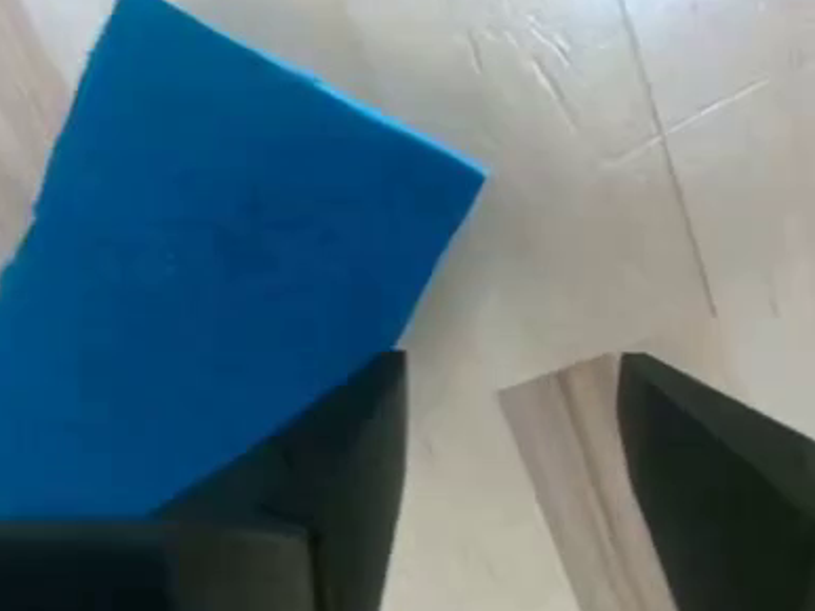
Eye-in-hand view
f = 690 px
Operator: whats the distance to the sponge at (207, 302) from the gripper fingers
Robot: Measured at the fingertips, my distance to the sponge at (207, 302) is 5.1 centimeters.
